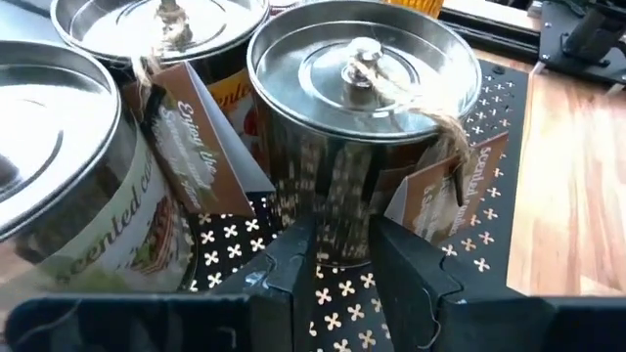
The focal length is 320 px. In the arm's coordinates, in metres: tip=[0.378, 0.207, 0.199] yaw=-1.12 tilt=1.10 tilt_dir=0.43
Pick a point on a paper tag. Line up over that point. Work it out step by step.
Paper tag: pixel (445, 191)
Going straight down, the gripper lands at: (344, 234)
Offset right in the picture ≈ 0.028 m
Offset up in the picture ≈ 0.000 m
Picture right, in the arm's axes = (cos(yaw), sin(yaw)) = (cos(-1.12), sin(-1.12)) = (0.436, -0.900)
Picture up, in the arm's axes = (-sin(yaw), cos(yaw)) = (0.900, 0.436)
Move = offset right · picture right + offset up · picture up = 0.028 · (0.436, -0.900) + 0.000 · (0.900, 0.436) = (0.012, -0.025) m
New position = tip + move = (0.378, 0.207) + (0.012, -0.025) = (0.390, 0.182) m
Length of the move = √(0.012² + (-0.025)²) = 0.028 m
Lined up already (within 0.02 m)? 0.028 ≥ 0.02, so no
